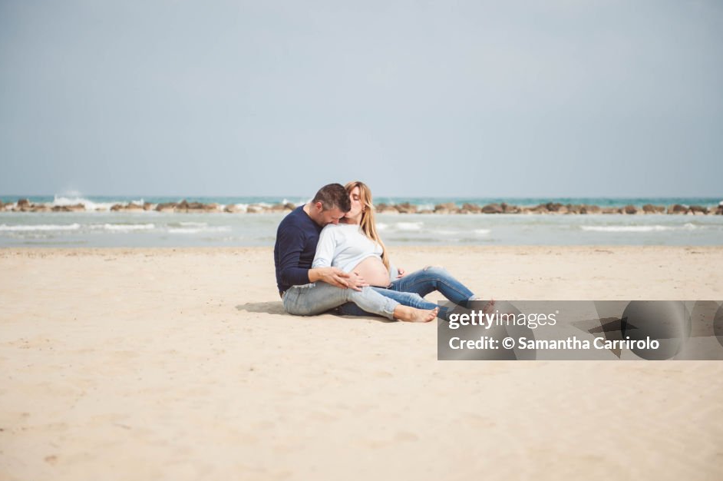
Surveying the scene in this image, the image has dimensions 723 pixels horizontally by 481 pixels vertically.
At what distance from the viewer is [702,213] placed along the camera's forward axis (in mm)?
44076

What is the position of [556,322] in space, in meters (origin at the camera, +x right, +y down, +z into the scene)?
(2.25, 0.94, 6.75)

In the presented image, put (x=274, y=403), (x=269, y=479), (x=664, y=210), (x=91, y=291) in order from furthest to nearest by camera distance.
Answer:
(x=664, y=210) → (x=91, y=291) → (x=274, y=403) → (x=269, y=479)

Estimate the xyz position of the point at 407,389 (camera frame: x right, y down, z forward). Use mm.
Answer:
(341, 1091, 4300)

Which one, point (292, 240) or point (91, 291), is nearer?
point (292, 240)

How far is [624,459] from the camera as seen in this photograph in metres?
3.19

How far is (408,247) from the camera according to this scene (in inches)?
753

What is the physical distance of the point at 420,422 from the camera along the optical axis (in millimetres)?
3661

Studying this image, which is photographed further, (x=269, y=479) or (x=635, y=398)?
(x=635, y=398)

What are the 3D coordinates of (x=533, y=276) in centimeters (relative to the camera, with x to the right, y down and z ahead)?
(329, 68, 1120)

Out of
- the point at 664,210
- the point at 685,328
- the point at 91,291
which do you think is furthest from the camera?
the point at 664,210

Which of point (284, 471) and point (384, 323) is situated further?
point (384, 323)

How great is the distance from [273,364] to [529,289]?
5.75 meters

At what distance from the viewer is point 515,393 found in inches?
168

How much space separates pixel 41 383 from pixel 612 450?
12.7ft

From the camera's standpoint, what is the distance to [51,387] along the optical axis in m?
4.18

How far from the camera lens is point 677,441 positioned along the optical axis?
3433 mm

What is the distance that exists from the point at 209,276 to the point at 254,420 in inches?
306

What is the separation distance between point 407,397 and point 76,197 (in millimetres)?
74063

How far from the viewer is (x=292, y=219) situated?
6.41m

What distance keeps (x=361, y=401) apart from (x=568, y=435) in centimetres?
134

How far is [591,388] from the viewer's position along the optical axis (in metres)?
4.40

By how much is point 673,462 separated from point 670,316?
10.3ft
